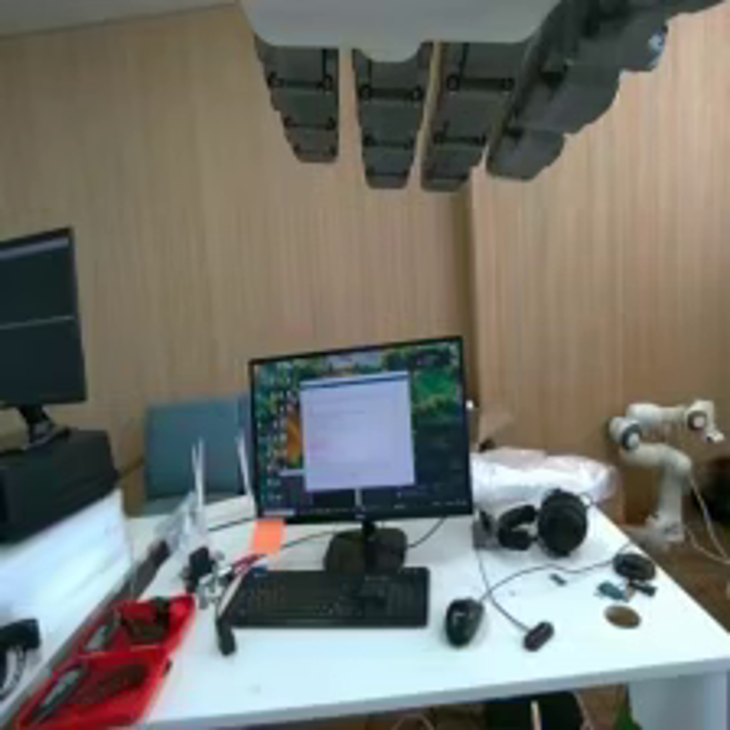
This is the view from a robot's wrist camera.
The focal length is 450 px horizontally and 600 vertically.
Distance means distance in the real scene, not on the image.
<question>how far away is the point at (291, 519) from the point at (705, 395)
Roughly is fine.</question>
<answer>~267 centimetres.</answer>
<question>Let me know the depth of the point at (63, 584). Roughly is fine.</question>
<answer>~109 centimetres.</answer>
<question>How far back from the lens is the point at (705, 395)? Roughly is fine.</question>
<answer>~264 centimetres.</answer>
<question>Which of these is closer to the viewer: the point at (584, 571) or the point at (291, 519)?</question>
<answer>The point at (584, 571).</answer>
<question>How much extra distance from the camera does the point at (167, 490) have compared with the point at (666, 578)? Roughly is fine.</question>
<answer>~162 centimetres.</answer>
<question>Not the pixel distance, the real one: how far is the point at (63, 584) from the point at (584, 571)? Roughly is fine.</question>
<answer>~123 centimetres.</answer>
